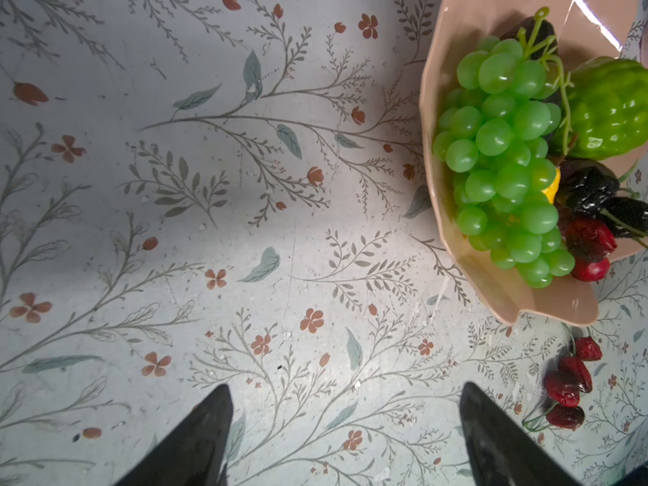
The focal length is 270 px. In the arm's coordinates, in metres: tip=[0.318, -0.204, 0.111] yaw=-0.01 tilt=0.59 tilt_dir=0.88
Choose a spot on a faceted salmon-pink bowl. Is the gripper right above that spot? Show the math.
Faceted salmon-pink bowl: at (470, 19)
Spot straight below the gripper: (284, 321)
Offset right in the image ≈ 0.116 m
Offset up in the image ≈ 0.190 m
Image right, in the arm's axes = (cos(yaw), sin(yaw)) = (cos(-0.01), sin(-0.01)) = (1.000, -0.010)
Image up, in the arm's axes = (-sin(yaw), cos(yaw)) = (0.010, 1.000)
Move = offset right * image right + offset up * image up = 0.116 * (1.000, -0.010) + 0.190 * (0.010, 1.000) = (0.118, 0.189) m
Goal = tip + move = (0.318, -0.204) + (0.118, 0.189) = (0.436, -0.015) m
Distance to move = sqrt(0.118^2 + 0.189^2) = 0.223 m
Lined up (within 0.02 m)? 0.223 >= 0.02, so no
